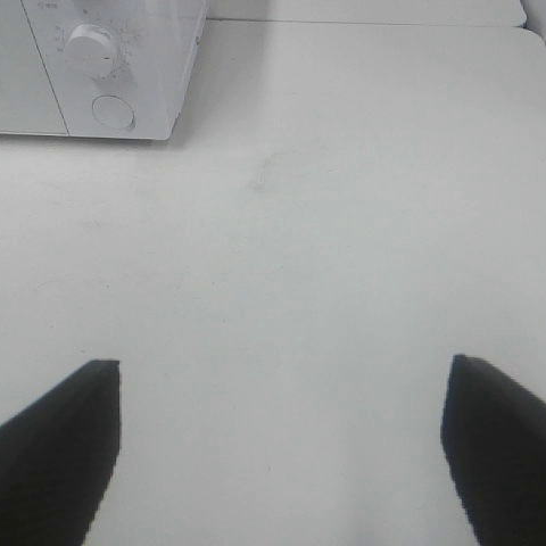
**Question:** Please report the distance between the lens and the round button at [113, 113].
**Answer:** Approximately 48.8 cm.

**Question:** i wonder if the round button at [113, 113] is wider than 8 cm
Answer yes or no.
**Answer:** no

